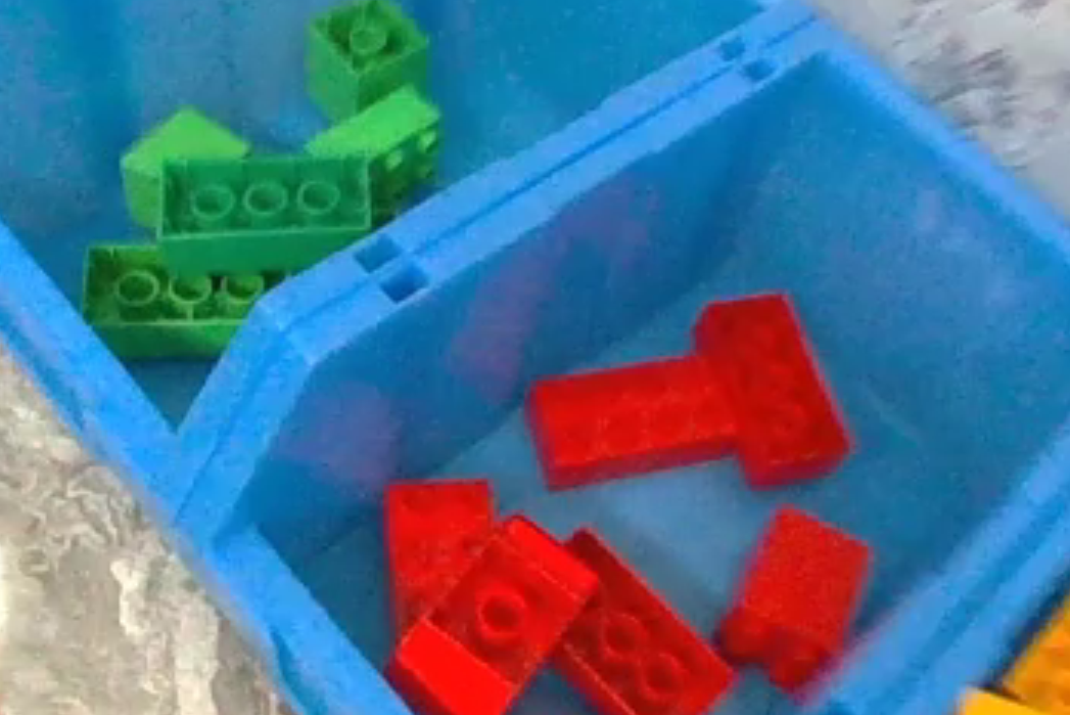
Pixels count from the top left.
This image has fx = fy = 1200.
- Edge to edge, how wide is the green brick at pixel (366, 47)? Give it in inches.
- Around 1.7 in across.
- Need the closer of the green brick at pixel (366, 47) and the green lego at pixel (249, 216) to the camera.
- Looks like the green lego.
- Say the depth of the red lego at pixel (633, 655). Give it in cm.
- 34.5 cm.
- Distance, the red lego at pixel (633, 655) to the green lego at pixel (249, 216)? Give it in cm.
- They're about 17.9 cm apart.
